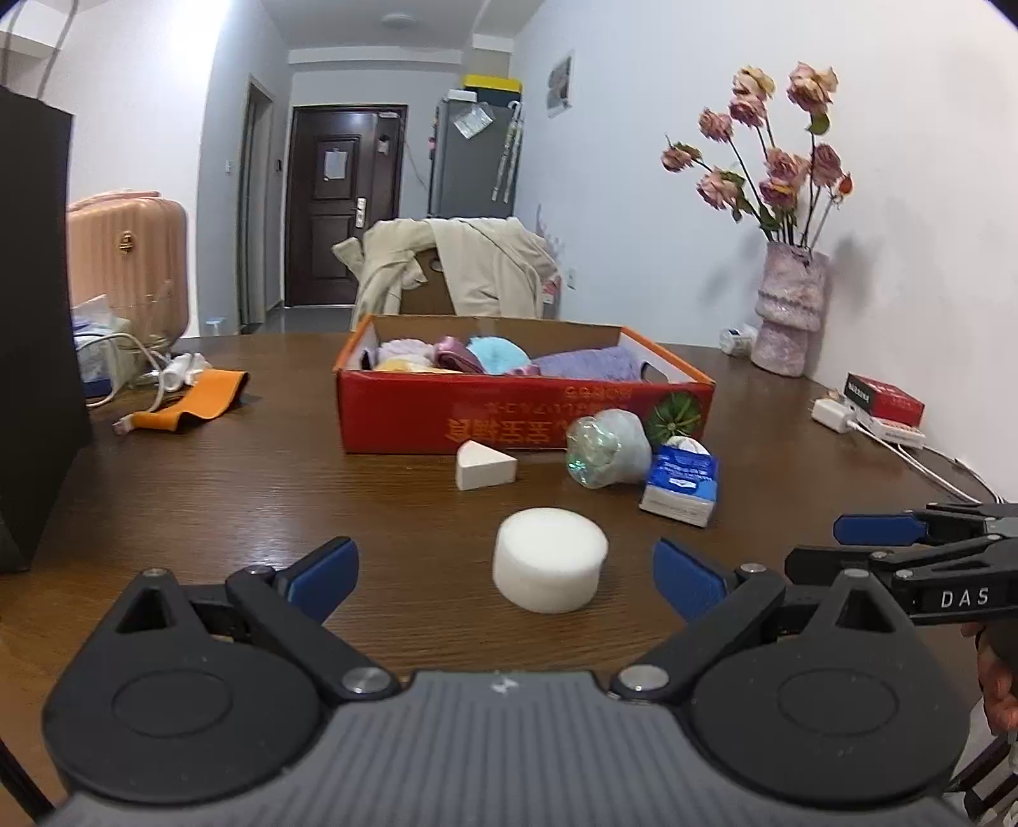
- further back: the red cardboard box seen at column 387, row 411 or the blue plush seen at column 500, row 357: The blue plush.
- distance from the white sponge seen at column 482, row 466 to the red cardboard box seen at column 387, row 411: 3 inches.
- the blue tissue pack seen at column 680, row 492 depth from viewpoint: 13 inches.
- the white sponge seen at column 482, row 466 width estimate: 1 inch.
